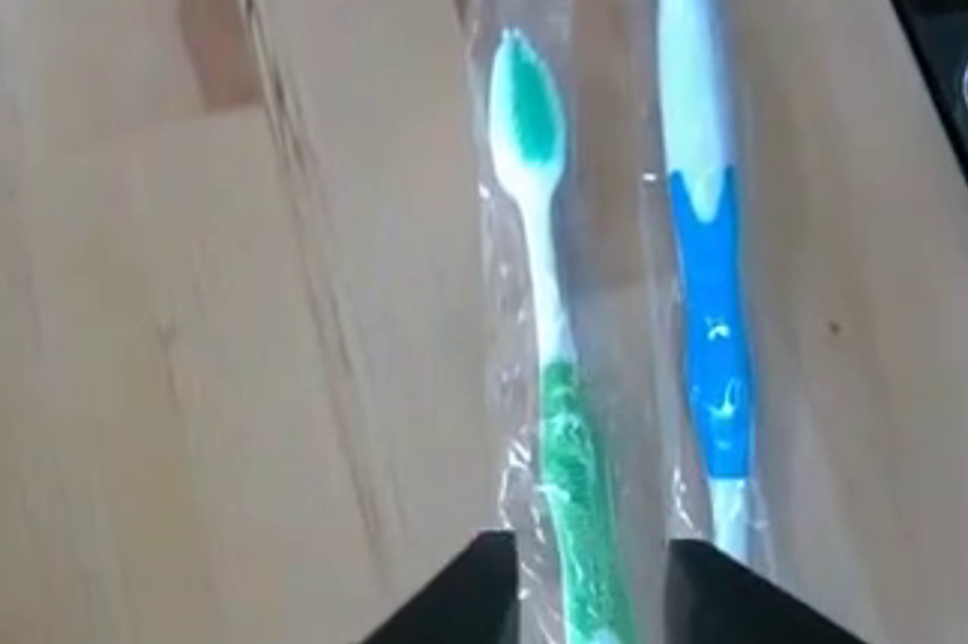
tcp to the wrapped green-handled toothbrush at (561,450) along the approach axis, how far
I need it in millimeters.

70 millimeters

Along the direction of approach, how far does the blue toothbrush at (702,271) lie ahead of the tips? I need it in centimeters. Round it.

9 centimeters

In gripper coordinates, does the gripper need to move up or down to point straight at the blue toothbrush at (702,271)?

up

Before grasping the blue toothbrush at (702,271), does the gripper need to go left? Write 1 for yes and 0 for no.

0

